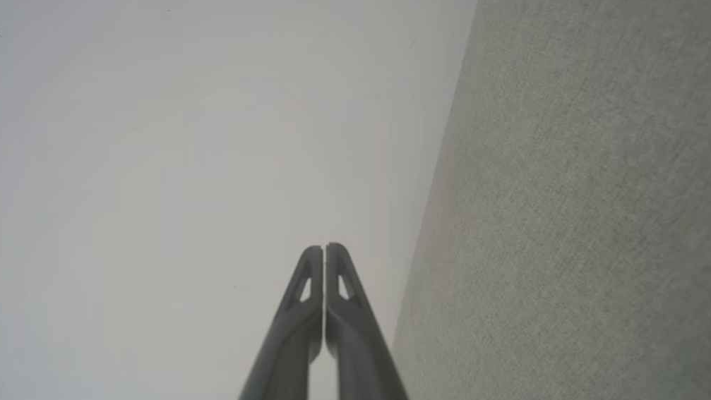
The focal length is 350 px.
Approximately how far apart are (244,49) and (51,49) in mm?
241

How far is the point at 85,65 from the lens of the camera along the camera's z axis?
0.397m

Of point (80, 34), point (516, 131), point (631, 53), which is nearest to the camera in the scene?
point (631, 53)

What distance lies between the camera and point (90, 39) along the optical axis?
1.270 ft

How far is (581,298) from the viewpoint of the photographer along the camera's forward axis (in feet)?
0.613

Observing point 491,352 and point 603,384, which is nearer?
point 603,384

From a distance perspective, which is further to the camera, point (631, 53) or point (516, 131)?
point (516, 131)

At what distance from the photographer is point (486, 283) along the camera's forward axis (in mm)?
277

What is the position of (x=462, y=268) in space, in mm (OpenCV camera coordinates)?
(94, 61, 324)

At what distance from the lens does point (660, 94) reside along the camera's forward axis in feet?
0.488

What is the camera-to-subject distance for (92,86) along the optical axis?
40.8 centimetres

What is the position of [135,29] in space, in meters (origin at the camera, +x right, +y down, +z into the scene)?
(-0.270, -0.210, 0.393)

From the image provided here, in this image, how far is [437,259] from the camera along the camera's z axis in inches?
15.38

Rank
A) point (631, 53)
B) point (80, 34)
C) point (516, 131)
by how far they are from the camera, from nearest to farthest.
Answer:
point (631, 53) → point (516, 131) → point (80, 34)

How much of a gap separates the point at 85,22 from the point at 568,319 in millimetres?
551

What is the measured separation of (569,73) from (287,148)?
1.175ft

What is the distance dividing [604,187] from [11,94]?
2.041 ft

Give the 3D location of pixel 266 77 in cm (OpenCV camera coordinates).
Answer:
(-11.6, -16.0, 44.3)

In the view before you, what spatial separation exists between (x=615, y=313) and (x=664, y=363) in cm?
2.6

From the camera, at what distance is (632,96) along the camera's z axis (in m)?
0.161

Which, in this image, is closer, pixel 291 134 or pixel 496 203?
pixel 496 203

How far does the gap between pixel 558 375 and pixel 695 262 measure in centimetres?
10.0

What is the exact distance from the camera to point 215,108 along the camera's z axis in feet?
1.464
